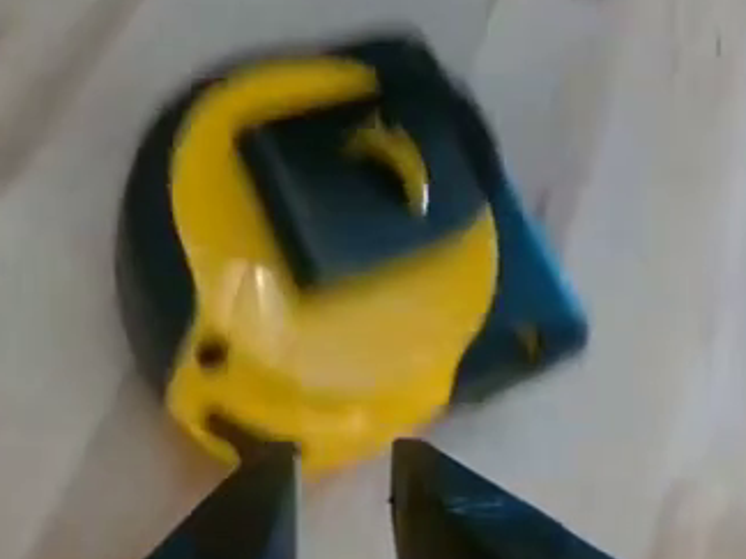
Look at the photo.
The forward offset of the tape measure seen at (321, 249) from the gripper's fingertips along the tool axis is 2.3 centimeters.
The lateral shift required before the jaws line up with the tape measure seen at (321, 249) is 0.4 centimeters left.
